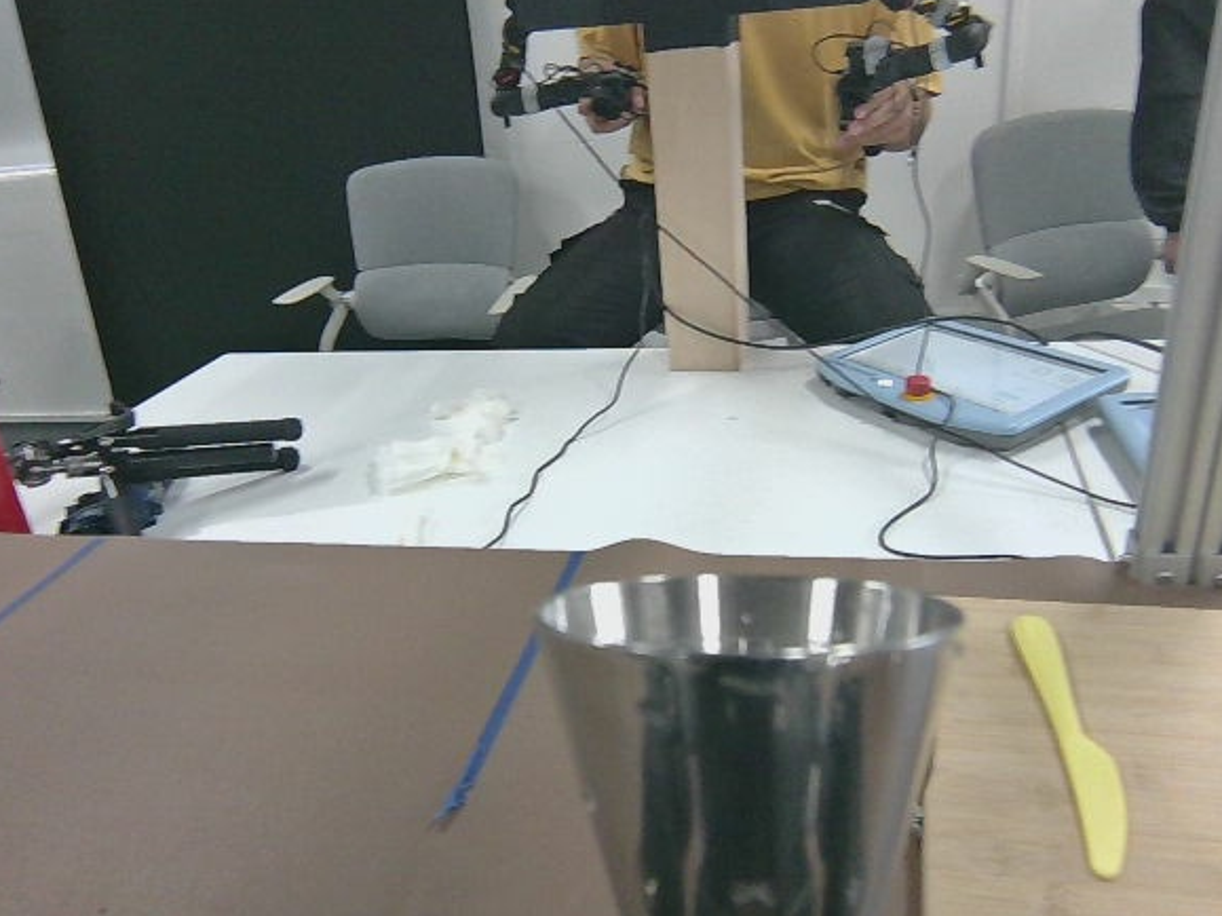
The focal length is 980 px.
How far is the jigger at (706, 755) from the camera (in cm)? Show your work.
Physical size: about 8.0 cm
Edge pixels: (575, 755), (929, 755)
Size in the image = 929 - 575 = 354 px
Depth = focal length * physical size / size in the image = 980 * 8.0 / 354 = 22.1 cm
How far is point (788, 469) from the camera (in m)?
1.020
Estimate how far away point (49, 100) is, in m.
2.514
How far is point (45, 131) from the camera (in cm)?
254.9
